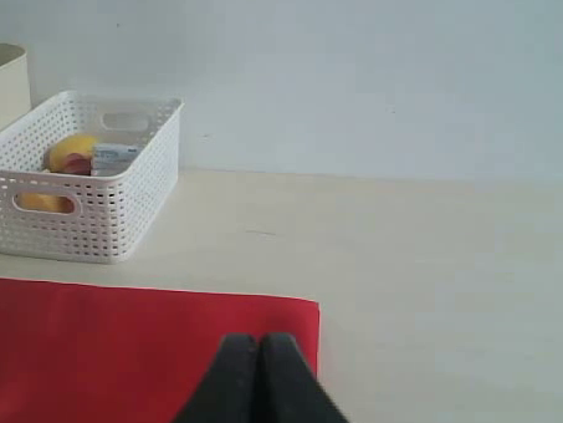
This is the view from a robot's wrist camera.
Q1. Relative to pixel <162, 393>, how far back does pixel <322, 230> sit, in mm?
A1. 206

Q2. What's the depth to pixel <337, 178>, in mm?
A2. 709

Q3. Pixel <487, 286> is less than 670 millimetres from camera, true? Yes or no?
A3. Yes.

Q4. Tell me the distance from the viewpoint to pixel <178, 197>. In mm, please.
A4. 657

